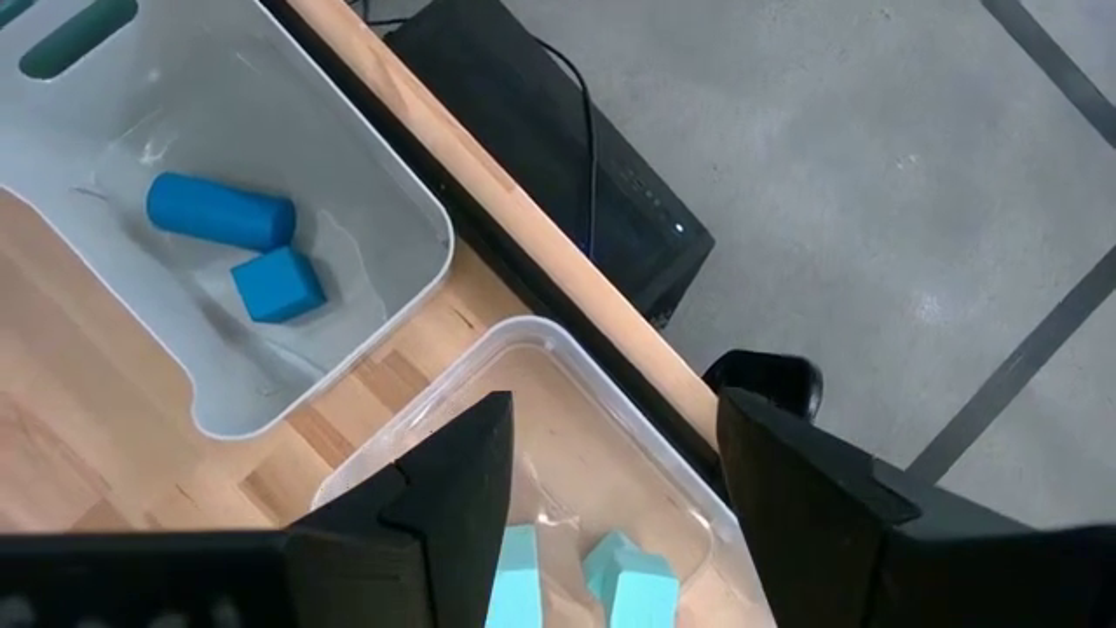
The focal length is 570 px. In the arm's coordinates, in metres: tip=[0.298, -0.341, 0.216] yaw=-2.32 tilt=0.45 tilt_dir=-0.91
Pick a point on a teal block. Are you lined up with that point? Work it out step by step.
Teal block: pixel (633, 585)
Going straight down, the gripper lands at: (558, 381)
Offset right in the picture: about 0.032 m
Offset up in the picture: about -0.093 m
Picture right, in the arm's axes = (cos(yaw), sin(yaw)) = (cos(-2.32), sin(-2.32)) = (-0.681, -0.732)
Picture up, in the arm's axes = (-sin(yaw), cos(yaw)) = (0.732, -0.681)
Move = offset right * picture right + offset up * picture up = 0.032 * (-0.681, -0.732) + (-0.093) * (0.732, -0.681) = (-0.090, 0.040) m
Goal = tip + move = (0.298, -0.341) + (-0.090, 0.040) = (0.208, -0.301) m
Length of the move = sqrt((-0.090)^2 + 0.040^2) = 0.098 m
Lined up (within 0.02 m)? 0.098 >= 0.02, so no
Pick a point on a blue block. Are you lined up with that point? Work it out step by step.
Blue block: pixel (199, 208)
Going straight down, the gripper lands at: (558, 381)
Offset right in the picture: about -0.186 m
Offset up in the picture: about 0.088 m
Picture right, in the arm's axes = (cos(yaw), sin(yaw)) = (cos(-2.32), sin(-2.32)) = (-0.681, -0.732)
Picture up, in the arm's axes = (-sin(yaw), cos(yaw)) = (0.732, -0.681)
Move = offset right * picture right + offset up * picture up = -0.186 * (-0.681, -0.732) + 0.088 * (0.732, -0.681) = (0.191, 0.076) m
Goal = tip + move = (0.298, -0.341) + (0.191, 0.076) = (0.489, -0.265) m
Length of the move = sqrt(0.191^2 + 0.076^2) = 0.206 m
Lined up (within 0.02 m)? 0.206 >= 0.02, so no
